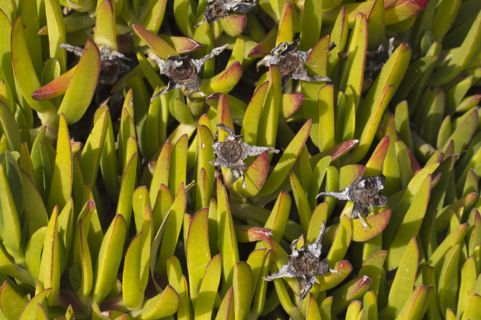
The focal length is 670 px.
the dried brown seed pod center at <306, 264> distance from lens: 418 millimetres.
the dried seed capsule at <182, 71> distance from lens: 455 millimetres.
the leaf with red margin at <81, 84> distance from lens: 441 millimetres.
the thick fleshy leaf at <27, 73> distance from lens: 439 millimetres.
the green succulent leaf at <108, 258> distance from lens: 396 millimetres.
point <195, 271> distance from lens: 412 millimetres.
